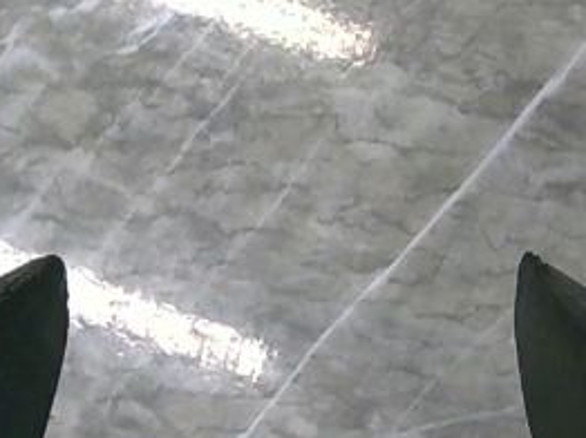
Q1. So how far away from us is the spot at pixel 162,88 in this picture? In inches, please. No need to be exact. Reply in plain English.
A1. The camera is separated from the spot at pixel 162,88 by 11 in.

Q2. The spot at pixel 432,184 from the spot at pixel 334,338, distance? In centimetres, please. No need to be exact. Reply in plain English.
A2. The vector from the spot at pixel 432,184 to the spot at pixel 334,338 has a length of 6 cm.

